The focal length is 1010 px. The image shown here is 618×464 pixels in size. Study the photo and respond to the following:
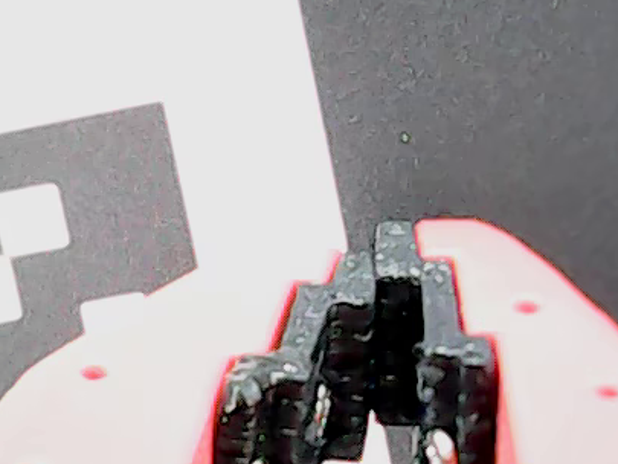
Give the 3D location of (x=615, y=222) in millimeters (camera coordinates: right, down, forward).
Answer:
(28, -1, 89)

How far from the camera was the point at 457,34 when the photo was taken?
8.9 cm

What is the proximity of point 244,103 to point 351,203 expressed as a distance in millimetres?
13

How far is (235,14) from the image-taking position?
91 mm

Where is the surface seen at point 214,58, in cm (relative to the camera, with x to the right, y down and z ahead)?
(-0.9, -1.6, 9.2)

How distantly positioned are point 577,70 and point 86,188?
0.046m

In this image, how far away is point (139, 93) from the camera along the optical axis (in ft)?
0.303

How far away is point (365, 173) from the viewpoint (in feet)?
0.299

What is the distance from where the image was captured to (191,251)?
9.3cm

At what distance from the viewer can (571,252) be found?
90mm

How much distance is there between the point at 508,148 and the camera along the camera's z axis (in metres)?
0.089

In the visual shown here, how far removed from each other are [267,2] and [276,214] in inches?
0.76

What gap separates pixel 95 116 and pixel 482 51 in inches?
1.41

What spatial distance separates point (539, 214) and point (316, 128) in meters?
0.022

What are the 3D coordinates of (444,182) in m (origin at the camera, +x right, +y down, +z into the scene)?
(0.012, -0.004, 0.090)

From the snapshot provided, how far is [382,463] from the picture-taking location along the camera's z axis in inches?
3.68

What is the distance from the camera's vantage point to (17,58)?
0.093 m

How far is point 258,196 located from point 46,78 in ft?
0.074
